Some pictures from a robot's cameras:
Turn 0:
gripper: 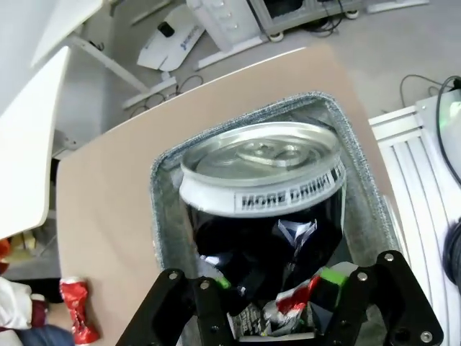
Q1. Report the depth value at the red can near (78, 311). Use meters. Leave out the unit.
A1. 0.352

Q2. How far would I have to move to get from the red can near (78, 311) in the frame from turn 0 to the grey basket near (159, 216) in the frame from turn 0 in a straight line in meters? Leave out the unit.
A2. 0.269

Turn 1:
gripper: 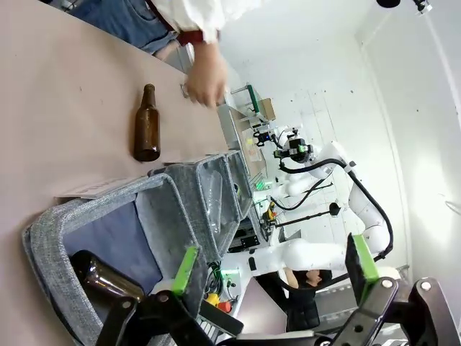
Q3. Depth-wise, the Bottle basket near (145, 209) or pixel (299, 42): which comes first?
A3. Bottle basket near (145, 209)

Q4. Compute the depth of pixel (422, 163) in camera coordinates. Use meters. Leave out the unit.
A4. 2.474

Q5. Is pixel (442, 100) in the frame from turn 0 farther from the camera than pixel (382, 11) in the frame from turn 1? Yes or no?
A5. No

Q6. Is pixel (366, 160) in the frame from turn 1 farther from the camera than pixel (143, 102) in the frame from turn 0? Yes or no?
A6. Yes

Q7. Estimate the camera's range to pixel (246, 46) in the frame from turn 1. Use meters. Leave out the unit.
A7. 3.144

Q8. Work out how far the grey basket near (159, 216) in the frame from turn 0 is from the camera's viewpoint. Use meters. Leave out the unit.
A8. 0.287

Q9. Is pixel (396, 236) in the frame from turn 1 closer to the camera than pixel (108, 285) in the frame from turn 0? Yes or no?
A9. No

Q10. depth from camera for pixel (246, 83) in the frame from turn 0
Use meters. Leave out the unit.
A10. 0.367

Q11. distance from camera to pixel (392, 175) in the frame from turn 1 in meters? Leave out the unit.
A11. 3.247

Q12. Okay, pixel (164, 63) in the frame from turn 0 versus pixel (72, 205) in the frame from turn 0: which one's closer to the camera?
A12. pixel (72, 205) in the frame from turn 0

